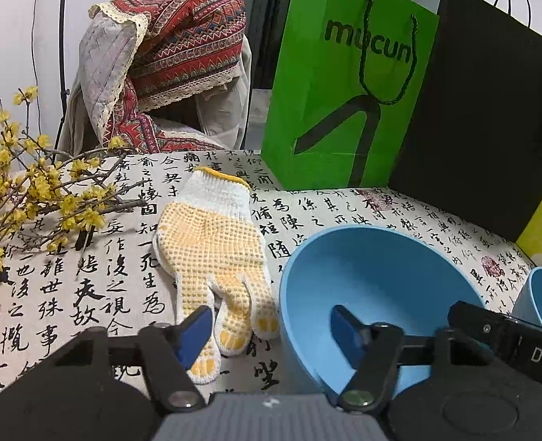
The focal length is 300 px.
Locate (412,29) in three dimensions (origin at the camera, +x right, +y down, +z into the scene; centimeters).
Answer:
(17.1, -23.6, 28.2)

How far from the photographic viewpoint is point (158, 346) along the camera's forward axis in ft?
0.26

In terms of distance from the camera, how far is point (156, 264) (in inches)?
9.90

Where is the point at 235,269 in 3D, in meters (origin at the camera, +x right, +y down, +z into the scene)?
(-0.029, 0.040, 0.243)

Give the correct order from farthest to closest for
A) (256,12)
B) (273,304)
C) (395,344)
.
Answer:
(256,12) → (273,304) → (395,344)

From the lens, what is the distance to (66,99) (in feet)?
3.77

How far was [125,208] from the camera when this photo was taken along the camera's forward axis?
0.29 m

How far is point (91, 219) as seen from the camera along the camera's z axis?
23.6cm

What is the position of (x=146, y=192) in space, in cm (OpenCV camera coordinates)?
(-14.7, -3.5, 33.4)

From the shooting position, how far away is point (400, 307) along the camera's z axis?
0.22 metres

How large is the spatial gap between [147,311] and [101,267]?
0.224ft

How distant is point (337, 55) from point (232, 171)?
0.658ft

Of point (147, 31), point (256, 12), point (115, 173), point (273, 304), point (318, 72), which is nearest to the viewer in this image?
point (273, 304)

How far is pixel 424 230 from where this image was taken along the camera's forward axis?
365mm

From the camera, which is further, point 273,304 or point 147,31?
point 147,31

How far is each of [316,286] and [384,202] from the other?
0.790ft

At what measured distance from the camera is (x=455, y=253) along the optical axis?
339mm

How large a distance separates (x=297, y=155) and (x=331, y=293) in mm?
192

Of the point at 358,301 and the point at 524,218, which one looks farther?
the point at 524,218

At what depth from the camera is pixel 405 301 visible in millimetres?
222

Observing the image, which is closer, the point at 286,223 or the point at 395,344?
the point at 395,344

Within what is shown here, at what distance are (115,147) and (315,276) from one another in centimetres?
22.7
